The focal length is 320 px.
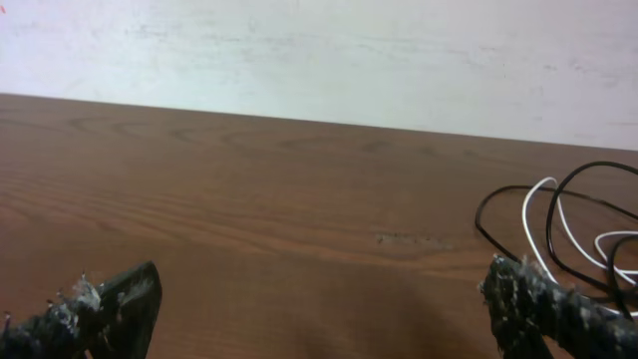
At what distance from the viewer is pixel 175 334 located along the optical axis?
9.99 inches

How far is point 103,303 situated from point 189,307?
0.750 feet

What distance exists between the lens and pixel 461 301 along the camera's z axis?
0.947ft

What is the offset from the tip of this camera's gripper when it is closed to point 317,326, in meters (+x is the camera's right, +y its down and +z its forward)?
(0.001, 0.087, 0.169)

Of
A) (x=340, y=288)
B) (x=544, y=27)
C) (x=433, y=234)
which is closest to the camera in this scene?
(x=340, y=288)

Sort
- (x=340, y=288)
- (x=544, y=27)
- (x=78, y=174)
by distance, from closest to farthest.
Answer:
(x=340, y=288), (x=78, y=174), (x=544, y=27)

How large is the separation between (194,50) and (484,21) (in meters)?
0.492

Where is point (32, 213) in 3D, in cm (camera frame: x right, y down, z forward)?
(-32.5, 4.1, 36.8)

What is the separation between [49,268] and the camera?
303 millimetres

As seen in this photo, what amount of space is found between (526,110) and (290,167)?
0.424 metres

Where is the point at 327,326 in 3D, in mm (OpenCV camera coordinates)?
(9, 122, 265)

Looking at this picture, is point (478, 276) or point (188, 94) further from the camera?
point (188, 94)

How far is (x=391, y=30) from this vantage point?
20.61 inches

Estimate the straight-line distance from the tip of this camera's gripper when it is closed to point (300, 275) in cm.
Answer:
22.1

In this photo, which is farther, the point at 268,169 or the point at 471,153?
the point at 471,153

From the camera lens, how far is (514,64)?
20.59 inches

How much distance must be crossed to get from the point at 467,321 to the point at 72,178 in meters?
0.500

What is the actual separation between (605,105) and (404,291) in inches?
20.51

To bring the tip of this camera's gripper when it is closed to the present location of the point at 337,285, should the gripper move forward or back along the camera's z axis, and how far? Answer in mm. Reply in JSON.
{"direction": "forward", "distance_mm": 204}

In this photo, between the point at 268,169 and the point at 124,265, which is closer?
the point at 124,265

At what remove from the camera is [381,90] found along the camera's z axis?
0.577 metres

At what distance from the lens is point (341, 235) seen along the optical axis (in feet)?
1.170

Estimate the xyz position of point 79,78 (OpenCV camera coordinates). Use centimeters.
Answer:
(-47.9, -20.2, 64.8)

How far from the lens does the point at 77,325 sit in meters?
0.063

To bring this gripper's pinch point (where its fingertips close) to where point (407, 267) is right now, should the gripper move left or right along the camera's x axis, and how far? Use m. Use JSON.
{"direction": "right", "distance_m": 0.091}

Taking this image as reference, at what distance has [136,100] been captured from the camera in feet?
2.154

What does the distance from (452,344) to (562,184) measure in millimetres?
339
